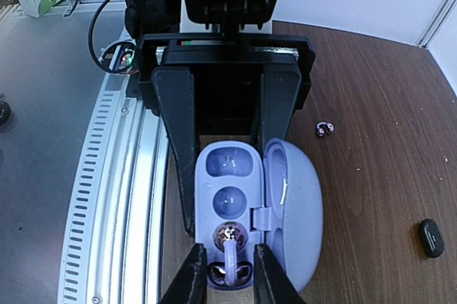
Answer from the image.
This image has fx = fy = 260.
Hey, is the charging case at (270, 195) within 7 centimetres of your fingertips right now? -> yes
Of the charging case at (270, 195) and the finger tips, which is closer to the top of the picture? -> the charging case at (270, 195)
